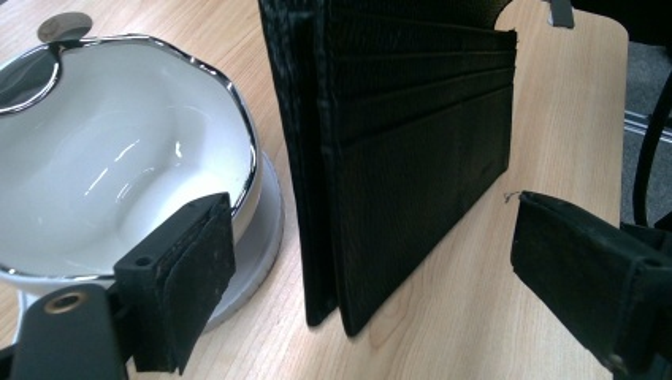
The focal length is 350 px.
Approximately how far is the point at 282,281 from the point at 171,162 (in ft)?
0.370

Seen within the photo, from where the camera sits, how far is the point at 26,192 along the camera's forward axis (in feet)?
0.548

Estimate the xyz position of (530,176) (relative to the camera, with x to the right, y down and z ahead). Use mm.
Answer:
(147, -10, 260)

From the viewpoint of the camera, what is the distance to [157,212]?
0.733ft

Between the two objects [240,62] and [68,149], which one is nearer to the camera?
[68,149]

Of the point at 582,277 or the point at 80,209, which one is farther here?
the point at 80,209

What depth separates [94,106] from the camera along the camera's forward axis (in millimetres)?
192

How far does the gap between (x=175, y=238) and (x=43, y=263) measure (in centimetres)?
14.2

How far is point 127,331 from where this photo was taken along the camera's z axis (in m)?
0.064

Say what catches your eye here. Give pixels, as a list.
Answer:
- wallet (397, 159)

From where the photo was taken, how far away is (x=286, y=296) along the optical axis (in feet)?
0.707

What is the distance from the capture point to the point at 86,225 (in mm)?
204

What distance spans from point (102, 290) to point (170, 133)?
0.614 feet

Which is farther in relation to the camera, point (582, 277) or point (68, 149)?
point (68, 149)

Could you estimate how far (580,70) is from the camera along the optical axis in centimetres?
31.6

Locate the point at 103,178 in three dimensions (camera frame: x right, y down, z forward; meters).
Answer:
(-0.147, -0.008, 0.215)

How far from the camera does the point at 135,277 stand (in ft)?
0.211

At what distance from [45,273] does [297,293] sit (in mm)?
128
